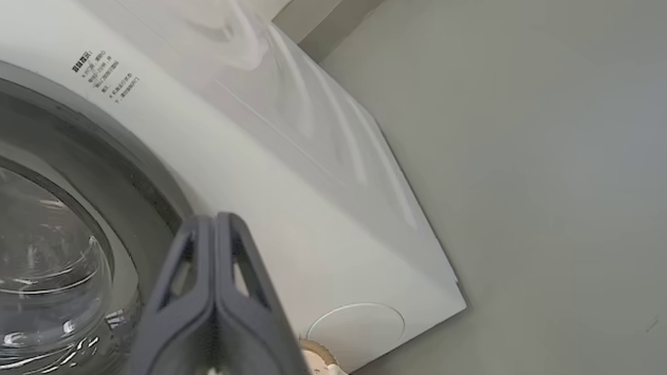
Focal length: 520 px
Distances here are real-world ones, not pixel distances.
Question: Based on this photo, what's the distance between the spot at (420, 0) and the spot at (48, 226)? Tell me briefly.
Answer: ~0.851 metres

Question: Check if the spot at (591, 85) is closer to camera than the spot at (48, 226). Return a boolean.
Answer: false

Question: Determine the distance from the spot at (591, 85) to the spot at (153, 88). Tell me briefly.
Answer: About 0.560 metres.

Question: Along the viewing direction, how far away is the spot at (153, 88)? Answer in a sentence.
Answer: That's 0.377 metres.

Question: What's the depth to the spot at (141, 116)? Answer in a sentence.
Answer: I'd estimate 0.390 metres.

Question: Checking: how far is the spot at (486, 109) from my camera right now? Tell me briefly.
Answer: 0.815 metres from the camera.

Question: What depth does the camera see the spot at (420, 0) at? Tell me briefly.
Answer: 1.067 metres, roughly.

